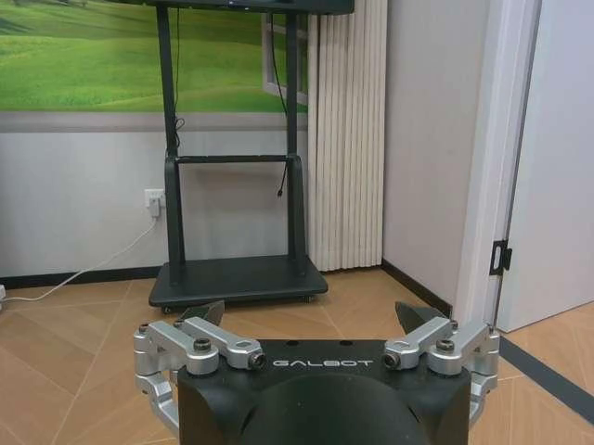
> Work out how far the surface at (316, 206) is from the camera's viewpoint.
1.70 m.
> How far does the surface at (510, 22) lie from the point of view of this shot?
1.03 m.
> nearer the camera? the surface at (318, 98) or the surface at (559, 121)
The surface at (559, 121).
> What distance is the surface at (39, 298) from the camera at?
1.51 m.
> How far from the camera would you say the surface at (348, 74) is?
1.58 m.
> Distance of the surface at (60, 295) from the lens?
1.56 m.
